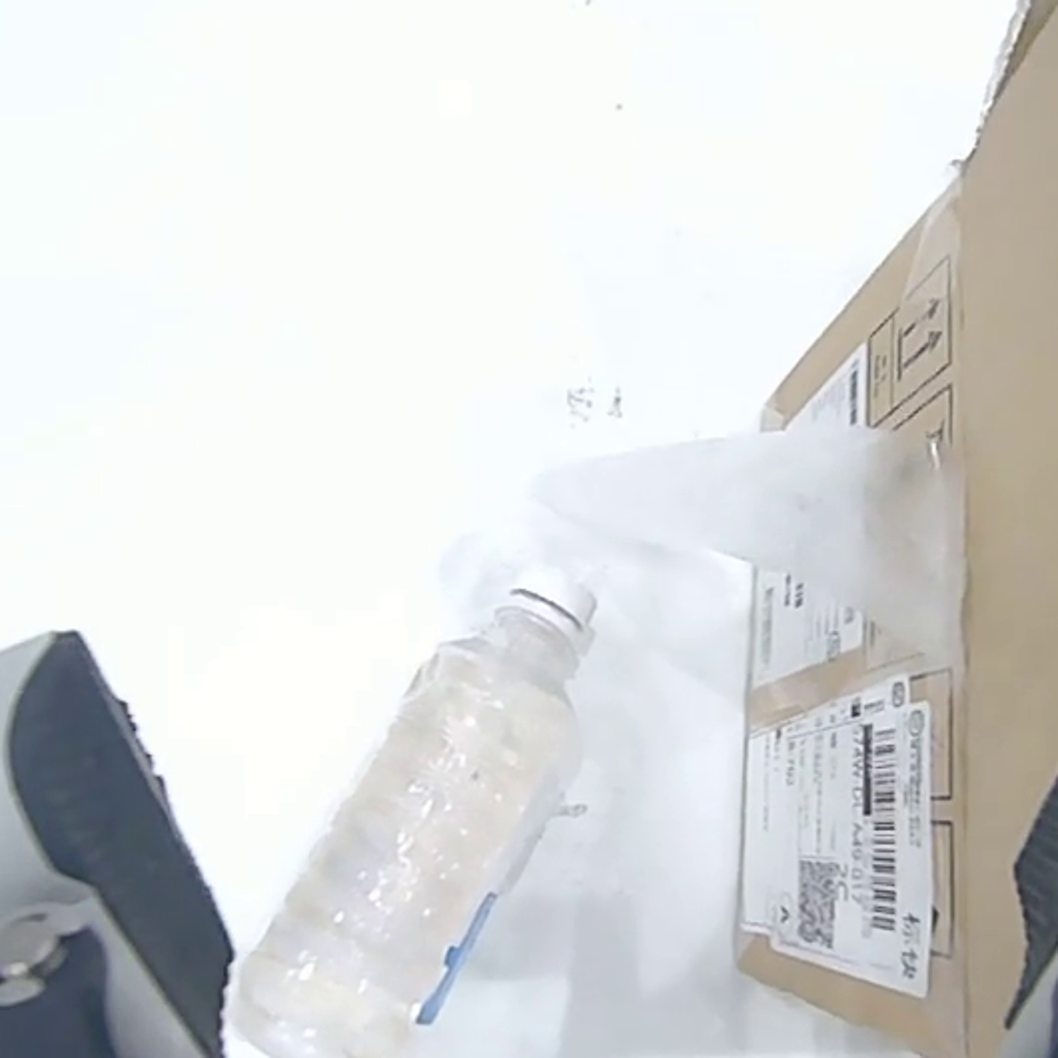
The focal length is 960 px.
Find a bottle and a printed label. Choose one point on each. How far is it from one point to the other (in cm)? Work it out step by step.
Bottle: pixel (448, 809), depth ≈ 31.5 cm
Printed label: pixel (839, 787), depth ≈ 28.8 cm
Gap across the image ≈ 12.3 cm
Depth gap = 31.5 - 28.8 = 2.7 cm
Straight-line distance = sqrt(gap across the image^2 + depth gap^2) = sqrt(12.3^2 + 2.7^2) = 12.6 cm
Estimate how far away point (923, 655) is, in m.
0.24
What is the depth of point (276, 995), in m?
0.31
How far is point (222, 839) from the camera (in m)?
0.34
